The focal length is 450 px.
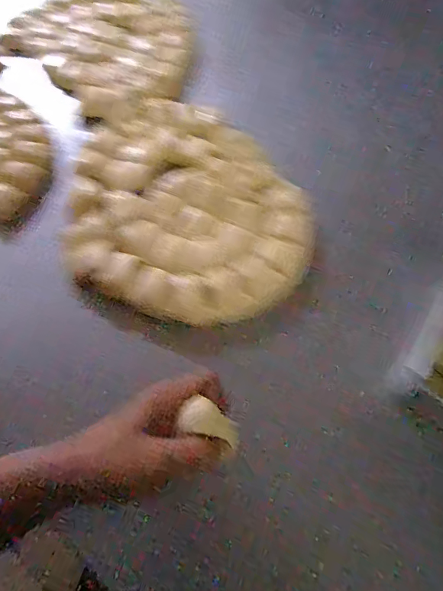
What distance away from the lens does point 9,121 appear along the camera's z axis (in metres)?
0.54

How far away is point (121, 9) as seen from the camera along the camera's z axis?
25.23 inches

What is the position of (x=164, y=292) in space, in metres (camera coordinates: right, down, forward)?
(-0.058, -0.006, 0.466)

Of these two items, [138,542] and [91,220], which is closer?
[138,542]

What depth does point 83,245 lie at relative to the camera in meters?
0.49

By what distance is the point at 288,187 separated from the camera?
52.2cm

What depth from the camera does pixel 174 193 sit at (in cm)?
51.3

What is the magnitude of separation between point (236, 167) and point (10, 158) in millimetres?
281

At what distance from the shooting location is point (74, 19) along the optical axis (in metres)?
0.64

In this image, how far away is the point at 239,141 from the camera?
54.3cm

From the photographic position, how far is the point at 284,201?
51.4 centimetres

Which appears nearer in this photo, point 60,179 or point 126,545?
point 126,545

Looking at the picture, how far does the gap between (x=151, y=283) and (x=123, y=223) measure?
0.284 ft

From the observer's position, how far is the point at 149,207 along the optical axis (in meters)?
0.51

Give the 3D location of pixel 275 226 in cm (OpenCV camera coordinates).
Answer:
(6.0, -7.9, 50.4)

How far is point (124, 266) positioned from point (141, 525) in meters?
0.25

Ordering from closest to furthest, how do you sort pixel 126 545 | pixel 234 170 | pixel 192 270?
1. pixel 126 545
2. pixel 192 270
3. pixel 234 170

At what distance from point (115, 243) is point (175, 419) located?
24.0 cm

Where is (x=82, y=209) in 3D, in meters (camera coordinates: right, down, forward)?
(-0.161, -0.101, 0.505)

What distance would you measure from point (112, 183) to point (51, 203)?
76mm

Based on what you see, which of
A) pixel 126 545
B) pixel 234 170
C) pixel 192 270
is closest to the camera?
pixel 126 545

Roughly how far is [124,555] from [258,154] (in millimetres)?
428
